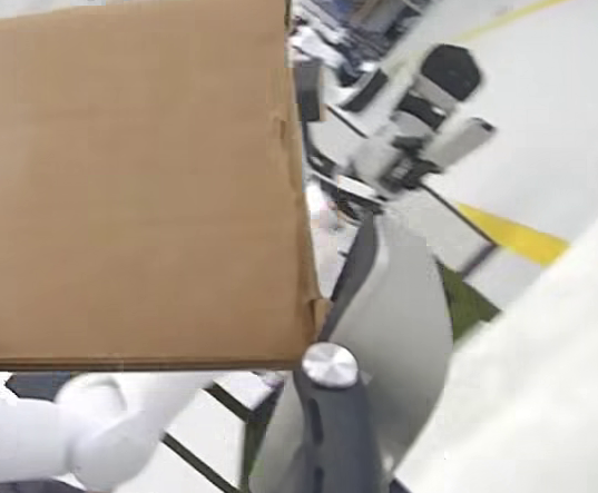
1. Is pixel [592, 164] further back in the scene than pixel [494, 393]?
yep
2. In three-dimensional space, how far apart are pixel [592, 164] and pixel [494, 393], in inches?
61.7 inches
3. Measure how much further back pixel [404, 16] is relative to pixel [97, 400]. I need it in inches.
196.6 inches
